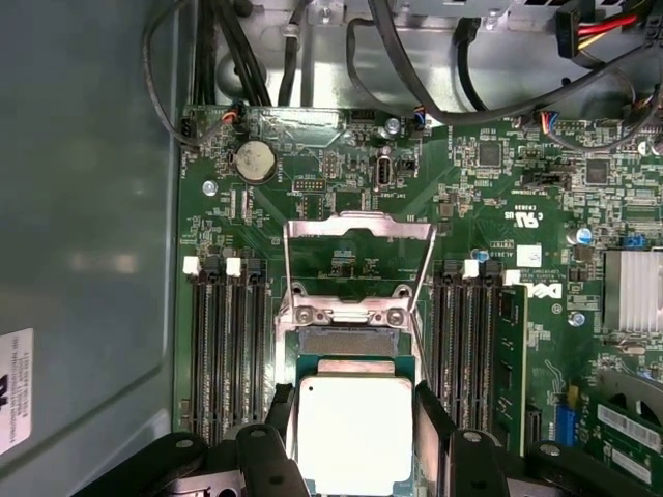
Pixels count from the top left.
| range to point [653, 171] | 217mm |
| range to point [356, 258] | 214mm |
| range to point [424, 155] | 216mm |
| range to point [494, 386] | 209mm |
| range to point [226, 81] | 230mm |
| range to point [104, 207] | 144mm |
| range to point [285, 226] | 207mm |
